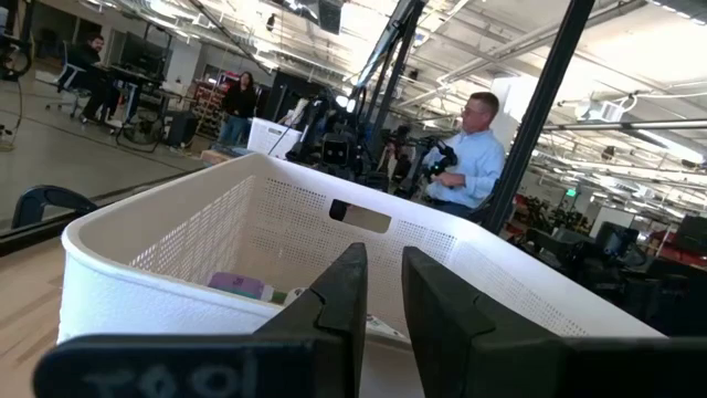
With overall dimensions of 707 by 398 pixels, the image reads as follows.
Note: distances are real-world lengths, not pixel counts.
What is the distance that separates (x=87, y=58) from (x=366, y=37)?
3494 mm

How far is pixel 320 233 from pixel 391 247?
9.5 cm

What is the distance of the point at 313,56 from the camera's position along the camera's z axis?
503.8cm

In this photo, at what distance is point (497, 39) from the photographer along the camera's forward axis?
4.301 m

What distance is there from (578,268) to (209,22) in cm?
542.2

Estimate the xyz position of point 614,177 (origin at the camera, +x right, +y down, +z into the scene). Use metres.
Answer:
(3.506, -0.335, 4.796)

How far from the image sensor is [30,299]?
347mm

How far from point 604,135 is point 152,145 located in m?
5.980

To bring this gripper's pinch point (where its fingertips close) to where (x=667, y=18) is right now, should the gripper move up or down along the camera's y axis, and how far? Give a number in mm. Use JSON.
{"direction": "up", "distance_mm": 1569}

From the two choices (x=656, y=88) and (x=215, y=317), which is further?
(x=656, y=88)

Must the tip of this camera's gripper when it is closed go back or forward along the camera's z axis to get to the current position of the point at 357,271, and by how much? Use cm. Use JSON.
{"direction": "back", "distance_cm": 2.4}

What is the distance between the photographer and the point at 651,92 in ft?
13.314

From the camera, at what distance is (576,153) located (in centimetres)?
503.2

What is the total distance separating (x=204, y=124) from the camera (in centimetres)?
483.0

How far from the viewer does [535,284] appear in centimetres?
31.9

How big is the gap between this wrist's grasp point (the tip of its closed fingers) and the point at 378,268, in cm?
37.2

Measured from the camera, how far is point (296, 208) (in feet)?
1.475

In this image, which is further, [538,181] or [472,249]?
[538,181]

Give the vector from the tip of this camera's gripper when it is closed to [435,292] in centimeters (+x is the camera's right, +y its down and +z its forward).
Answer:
(0.7, 0.0, -3.5)

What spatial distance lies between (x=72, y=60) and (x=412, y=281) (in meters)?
5.707

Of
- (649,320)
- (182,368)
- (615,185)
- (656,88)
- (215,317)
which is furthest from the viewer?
(615,185)

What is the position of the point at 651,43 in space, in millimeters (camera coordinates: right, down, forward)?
(2831, -1518, 3391)

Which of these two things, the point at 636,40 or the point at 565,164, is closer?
the point at 636,40

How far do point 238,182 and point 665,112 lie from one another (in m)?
5.580

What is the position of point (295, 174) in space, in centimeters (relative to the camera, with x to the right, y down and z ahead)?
(-7.5, -3.5, 44.3)

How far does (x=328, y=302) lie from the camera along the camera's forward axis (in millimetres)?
69

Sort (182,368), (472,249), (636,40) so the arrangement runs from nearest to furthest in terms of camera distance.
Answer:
(182,368) < (472,249) < (636,40)
